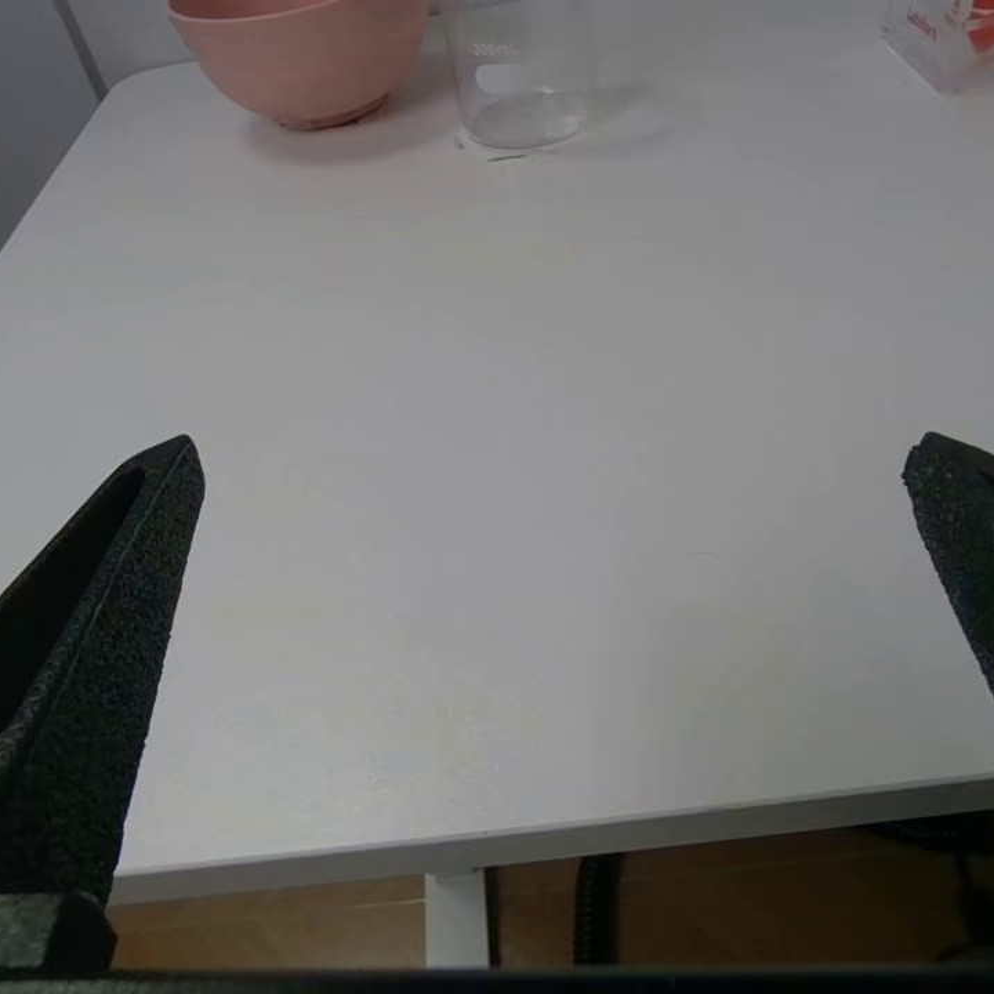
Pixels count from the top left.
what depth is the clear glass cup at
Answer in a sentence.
The clear glass cup is at a depth of 44.0 centimeters.

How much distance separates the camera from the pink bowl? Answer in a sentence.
Seen from the camera, the pink bowl lies at a depth of 46.3 centimeters.

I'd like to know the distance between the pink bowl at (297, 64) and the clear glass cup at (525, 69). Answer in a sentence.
In the real scene, the pink bowl at (297, 64) and the clear glass cup at (525, 69) are separated by 12.1 centimeters, point to point.

